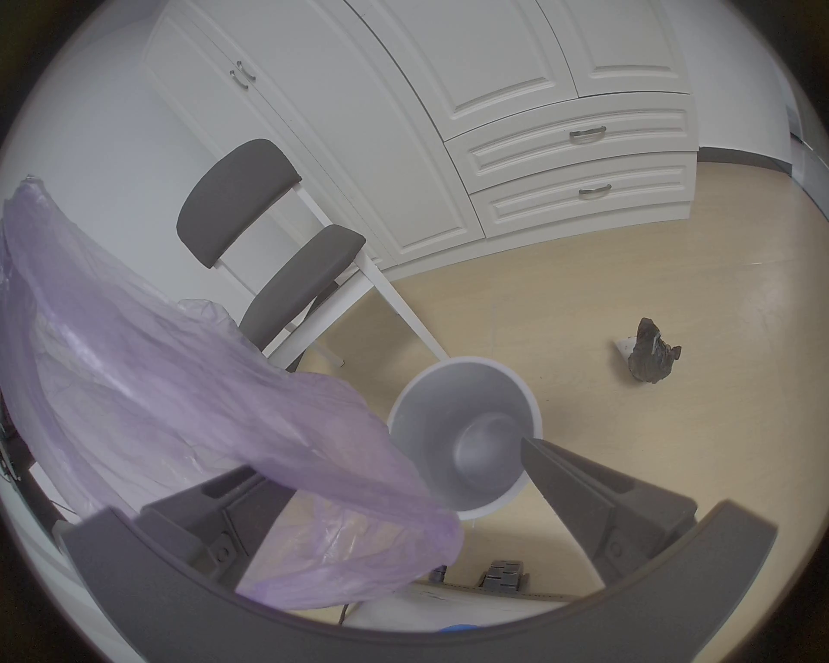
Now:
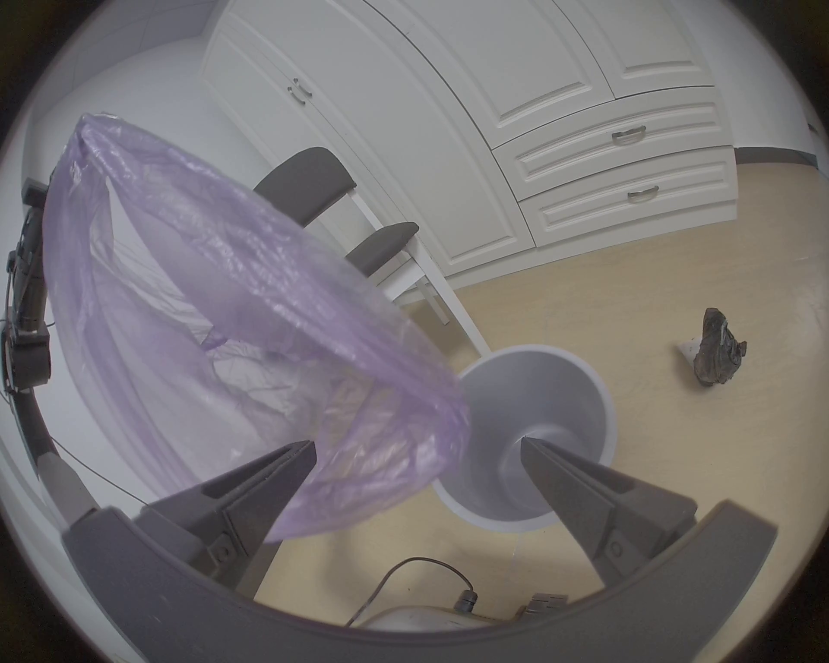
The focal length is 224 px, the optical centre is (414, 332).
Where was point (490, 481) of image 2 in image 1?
[448, 467]
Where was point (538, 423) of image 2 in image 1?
[487, 413]
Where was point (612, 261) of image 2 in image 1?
[558, 253]
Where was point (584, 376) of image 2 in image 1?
[520, 387]
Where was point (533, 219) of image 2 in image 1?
[483, 211]
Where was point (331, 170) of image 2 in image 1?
[275, 165]
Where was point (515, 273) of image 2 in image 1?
[465, 262]
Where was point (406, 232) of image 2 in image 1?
[353, 246]
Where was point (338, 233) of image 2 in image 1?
[285, 223]
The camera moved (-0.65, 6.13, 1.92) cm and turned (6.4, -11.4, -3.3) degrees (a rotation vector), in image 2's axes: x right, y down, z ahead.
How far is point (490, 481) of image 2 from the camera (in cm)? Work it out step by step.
In image 1: (448, 467)
Lens distortion: too large to triangulate
Depth ≈ 35.3 cm
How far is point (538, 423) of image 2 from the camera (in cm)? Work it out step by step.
In image 1: (487, 413)
Lens distortion: too large to triangulate
Depth ≈ 39.0 cm
